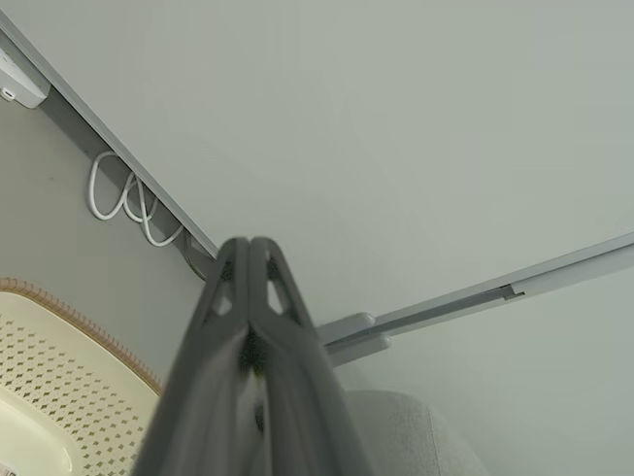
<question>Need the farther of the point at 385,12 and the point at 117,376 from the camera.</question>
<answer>The point at 385,12, I'd say.</answer>
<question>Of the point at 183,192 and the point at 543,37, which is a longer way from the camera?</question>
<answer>The point at 183,192 is more distant.</answer>
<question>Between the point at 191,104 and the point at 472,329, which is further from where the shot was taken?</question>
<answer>I'd go with the point at 472,329.</answer>
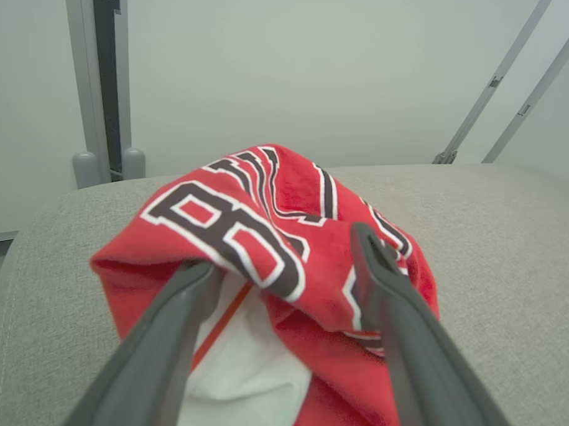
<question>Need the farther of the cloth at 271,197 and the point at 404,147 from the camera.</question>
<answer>The point at 404,147, I'd say.</answer>
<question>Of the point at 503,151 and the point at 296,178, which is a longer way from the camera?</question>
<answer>The point at 503,151 is more distant.</answer>
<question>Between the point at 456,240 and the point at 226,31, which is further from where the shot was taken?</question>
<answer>I'd go with the point at 226,31.</answer>
